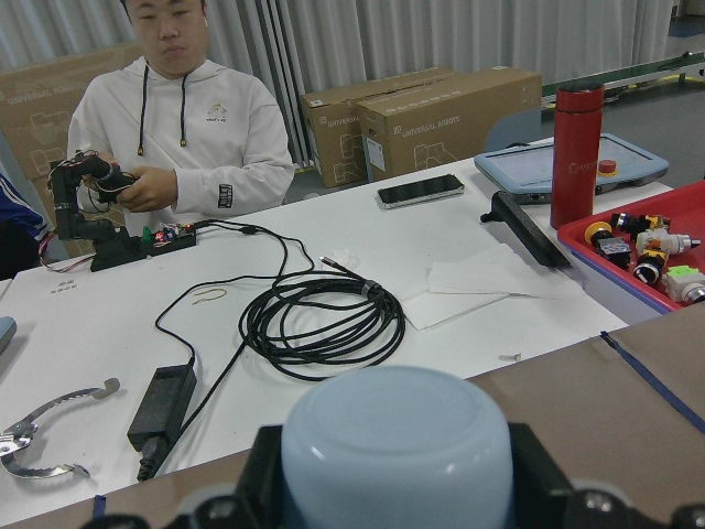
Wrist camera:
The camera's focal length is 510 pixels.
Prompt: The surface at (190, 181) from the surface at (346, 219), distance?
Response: ~42.6cm

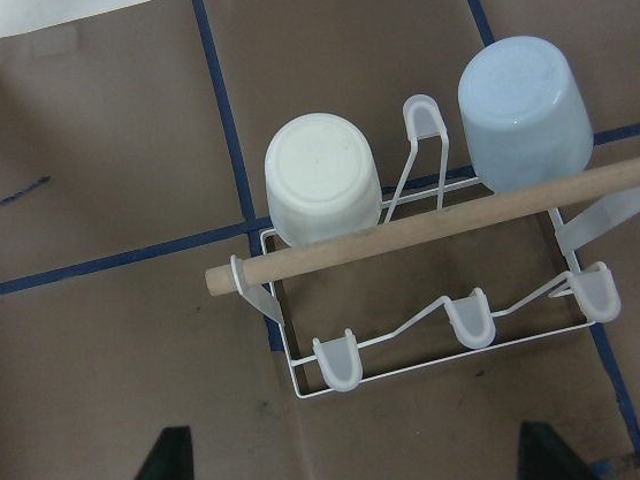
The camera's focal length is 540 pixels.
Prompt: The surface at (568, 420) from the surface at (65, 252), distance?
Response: ~41.7cm

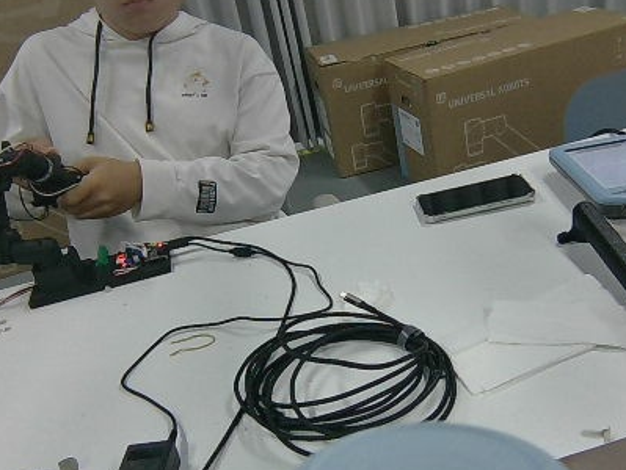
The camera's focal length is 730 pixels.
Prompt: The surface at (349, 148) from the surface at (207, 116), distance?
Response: ~171.3cm

